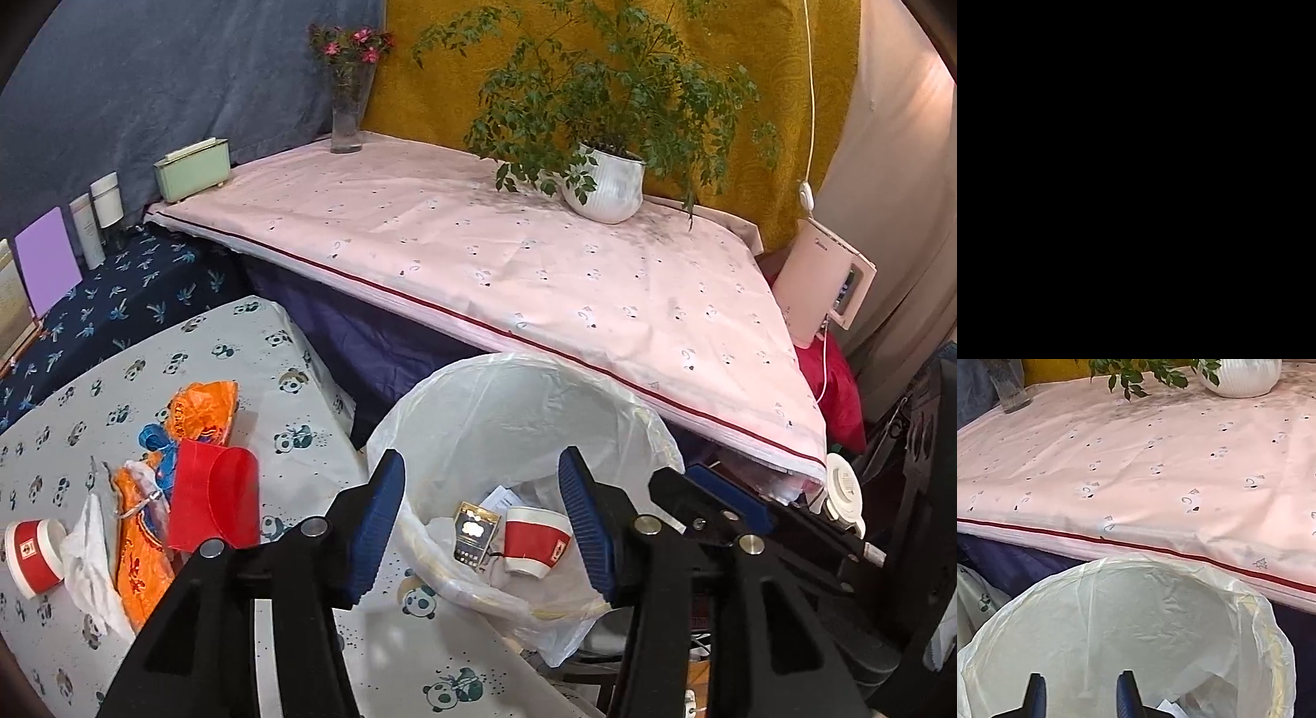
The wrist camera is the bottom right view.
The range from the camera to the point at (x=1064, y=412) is 32 in.
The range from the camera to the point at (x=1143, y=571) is 13 in.
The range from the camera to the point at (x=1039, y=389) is 46 in.
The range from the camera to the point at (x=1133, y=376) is 22 in.
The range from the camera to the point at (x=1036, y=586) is 13 in.
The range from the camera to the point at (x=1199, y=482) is 15 in.
